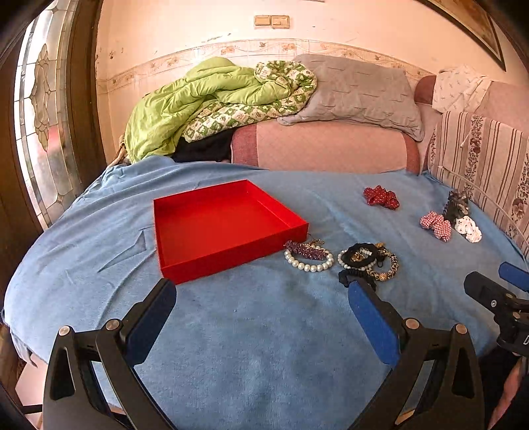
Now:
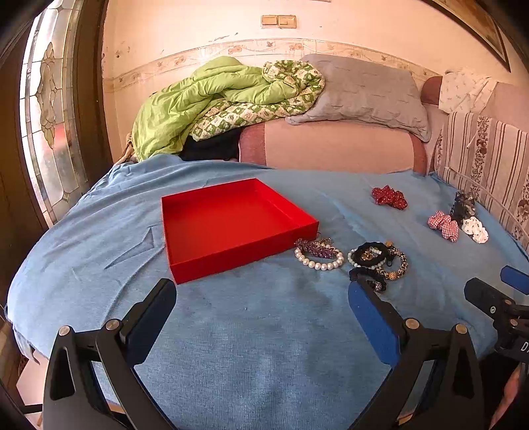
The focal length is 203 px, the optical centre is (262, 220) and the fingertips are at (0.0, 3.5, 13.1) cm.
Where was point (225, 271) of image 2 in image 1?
[216, 273]
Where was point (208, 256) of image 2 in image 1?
[200, 258]
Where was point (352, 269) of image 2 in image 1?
[341, 271]
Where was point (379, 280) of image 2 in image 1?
[369, 281]
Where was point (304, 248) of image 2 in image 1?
[293, 250]
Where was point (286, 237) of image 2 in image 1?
[276, 239]
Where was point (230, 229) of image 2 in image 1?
[222, 231]
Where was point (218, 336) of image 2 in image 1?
[208, 338]
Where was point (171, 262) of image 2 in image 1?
[162, 265]
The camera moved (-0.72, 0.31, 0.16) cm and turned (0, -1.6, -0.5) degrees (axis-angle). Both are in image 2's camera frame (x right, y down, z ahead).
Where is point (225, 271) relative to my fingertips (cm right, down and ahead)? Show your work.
Match in image 1: (216, 273)
Lens distortion: small
Corrected for the turn = (216, 273) rotated by (0, 1.6, 0.5) degrees = (221, 272)
Disparity in x = 221 - 225 = -4 px, too small to triangulate
Estimated depth ≈ 27.7 cm
Right of the camera ≈ -5.2 cm
Down from the camera ≈ 7.1 cm
Offset = (right, down, depth) - fingertips = (-5.2, 7.1, 27.7) - (0.0, 3.5, 13.1) = (-5.2, 3.6, 14.6) cm
Is that point where the fingertips would close? no
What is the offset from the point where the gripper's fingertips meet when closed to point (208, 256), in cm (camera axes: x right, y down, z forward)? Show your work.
Match in image 1: (200, 258)
Lens distortion: small
Corrected for the turn = (200, 258) rotated by (0, 1.6, 0.5) degrees = (206, 257)
Disparity in x = 206 - 208 = -2 px, too small to triangulate
Estimated depth ≈ 25.3 cm
Right of the camera ≈ -6.9 cm
Down from the camera ≈ 4.6 cm
Offset = (right, down, depth) - fingertips = (-6.9, 4.6, 25.3) - (0.0, 3.5, 13.1) = (-6.9, 1.1, 12.2) cm
Is that point where the fingertips would close? no
